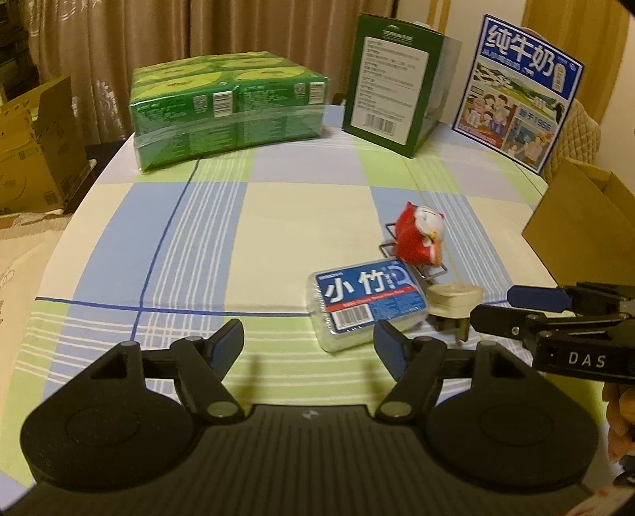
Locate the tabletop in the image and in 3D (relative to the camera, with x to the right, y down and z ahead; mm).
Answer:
(254,222), at (-55, -29, 290)

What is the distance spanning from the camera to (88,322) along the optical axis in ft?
0.63

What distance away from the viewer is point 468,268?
28.1 cm

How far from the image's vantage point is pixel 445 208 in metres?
0.35

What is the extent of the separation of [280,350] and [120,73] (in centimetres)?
152.8

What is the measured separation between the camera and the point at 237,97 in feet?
1.05

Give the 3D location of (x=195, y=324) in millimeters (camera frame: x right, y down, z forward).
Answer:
(-87, 54, 210)

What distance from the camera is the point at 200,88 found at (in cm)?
29.7

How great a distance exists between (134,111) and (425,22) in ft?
3.29

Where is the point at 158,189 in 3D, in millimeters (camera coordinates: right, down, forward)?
(-177, -74, 311)

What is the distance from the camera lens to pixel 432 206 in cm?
34.7

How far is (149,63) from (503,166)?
4.726ft

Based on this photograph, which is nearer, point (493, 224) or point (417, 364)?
point (417, 364)

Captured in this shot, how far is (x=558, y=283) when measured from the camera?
27.5 cm

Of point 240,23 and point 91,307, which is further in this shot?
point 240,23

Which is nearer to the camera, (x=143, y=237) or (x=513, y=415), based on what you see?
(x=513, y=415)

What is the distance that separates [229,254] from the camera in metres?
0.26

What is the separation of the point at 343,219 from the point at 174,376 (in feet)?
0.81
